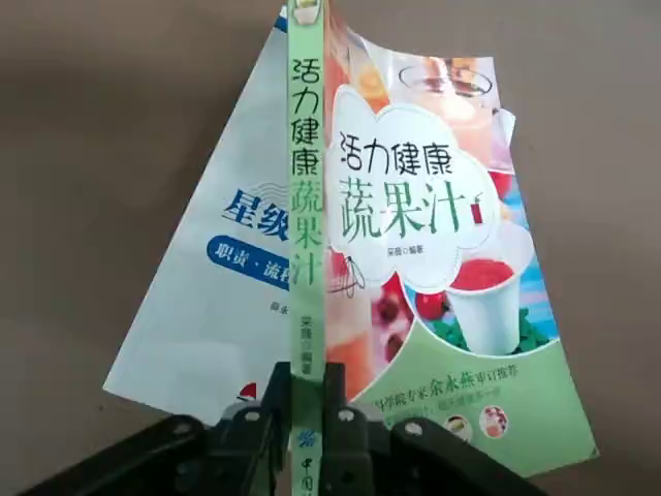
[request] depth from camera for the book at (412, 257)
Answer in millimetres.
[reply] I'd estimate 223 millimetres.
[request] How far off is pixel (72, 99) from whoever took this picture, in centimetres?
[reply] Roughly 24.6 centimetres from the viewpoint.
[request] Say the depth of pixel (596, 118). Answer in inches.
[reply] Roughly 13.8 inches from the viewpoint.
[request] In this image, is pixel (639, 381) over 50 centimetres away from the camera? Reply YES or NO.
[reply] NO.
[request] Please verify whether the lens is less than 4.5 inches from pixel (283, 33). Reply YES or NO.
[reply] NO.
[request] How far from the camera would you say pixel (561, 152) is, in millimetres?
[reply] I'd estimate 333 millimetres.
